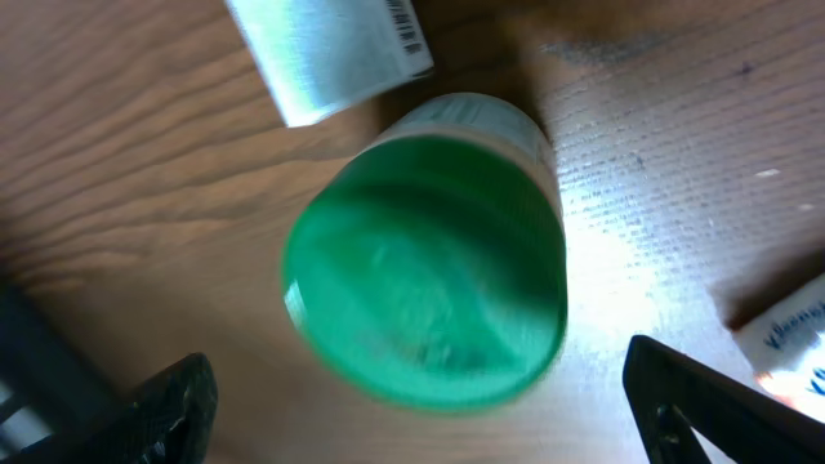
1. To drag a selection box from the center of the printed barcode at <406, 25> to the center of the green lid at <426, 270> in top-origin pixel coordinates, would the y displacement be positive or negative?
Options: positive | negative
positive
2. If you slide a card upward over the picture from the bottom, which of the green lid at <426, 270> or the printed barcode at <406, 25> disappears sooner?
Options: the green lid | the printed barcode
the green lid
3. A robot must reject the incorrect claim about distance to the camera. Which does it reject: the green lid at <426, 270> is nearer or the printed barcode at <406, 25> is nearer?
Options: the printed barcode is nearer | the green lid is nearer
the printed barcode is nearer
